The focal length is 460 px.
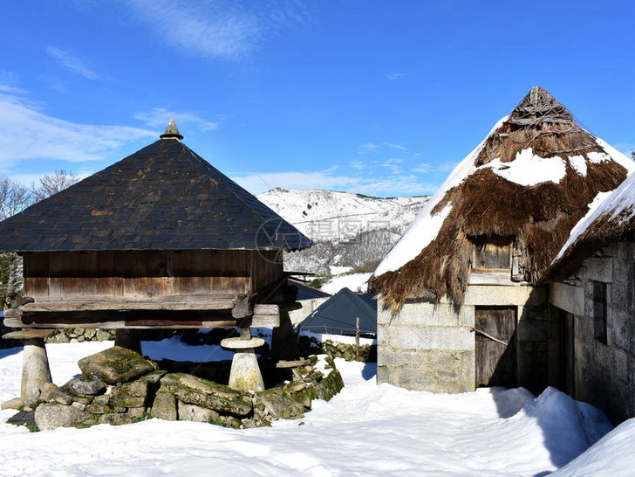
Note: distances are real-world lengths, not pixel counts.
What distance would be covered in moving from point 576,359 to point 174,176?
8210mm

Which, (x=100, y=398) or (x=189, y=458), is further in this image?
(x=100, y=398)

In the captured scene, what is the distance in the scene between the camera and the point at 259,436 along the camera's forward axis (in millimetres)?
7019

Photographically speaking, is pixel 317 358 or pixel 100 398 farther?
pixel 317 358

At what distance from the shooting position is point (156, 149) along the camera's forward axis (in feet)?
34.5

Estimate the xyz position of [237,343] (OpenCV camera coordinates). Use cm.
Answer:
(-150, 198, 862)

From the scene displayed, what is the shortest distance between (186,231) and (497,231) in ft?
19.4

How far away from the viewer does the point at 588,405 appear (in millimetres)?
5644

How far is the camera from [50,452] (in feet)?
22.0

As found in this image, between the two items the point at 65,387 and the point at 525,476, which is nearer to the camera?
the point at 525,476

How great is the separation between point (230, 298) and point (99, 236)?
269 cm

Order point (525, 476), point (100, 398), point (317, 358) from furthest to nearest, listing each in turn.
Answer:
point (317, 358) → point (100, 398) → point (525, 476)

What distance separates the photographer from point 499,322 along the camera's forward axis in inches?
362

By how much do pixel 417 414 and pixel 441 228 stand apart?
11.8 ft

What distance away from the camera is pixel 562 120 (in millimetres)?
10716

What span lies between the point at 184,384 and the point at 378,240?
134 ft

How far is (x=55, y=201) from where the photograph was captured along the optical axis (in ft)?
31.3

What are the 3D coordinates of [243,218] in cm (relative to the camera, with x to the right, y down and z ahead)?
(-137, -36, 855)

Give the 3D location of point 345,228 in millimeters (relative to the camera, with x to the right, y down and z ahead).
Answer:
(3350, -1178, 54032)

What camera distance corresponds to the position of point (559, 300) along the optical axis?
7.93 m

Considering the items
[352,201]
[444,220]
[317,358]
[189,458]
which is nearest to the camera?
[189,458]

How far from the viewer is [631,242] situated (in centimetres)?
507

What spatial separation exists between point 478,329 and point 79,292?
790 centimetres
